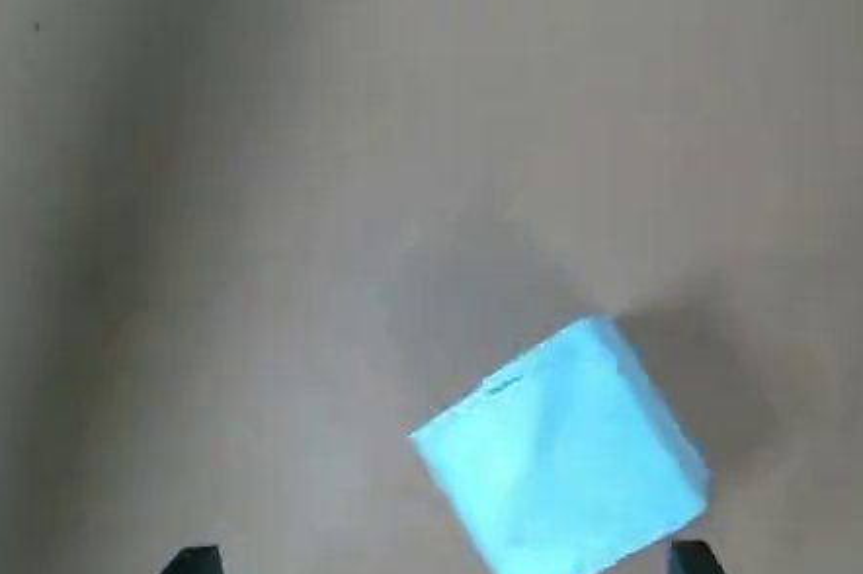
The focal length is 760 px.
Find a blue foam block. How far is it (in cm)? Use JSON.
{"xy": [565, 461], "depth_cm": 20.5}
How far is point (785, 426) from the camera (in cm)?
24.7
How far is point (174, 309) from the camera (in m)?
0.309
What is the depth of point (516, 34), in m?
0.274
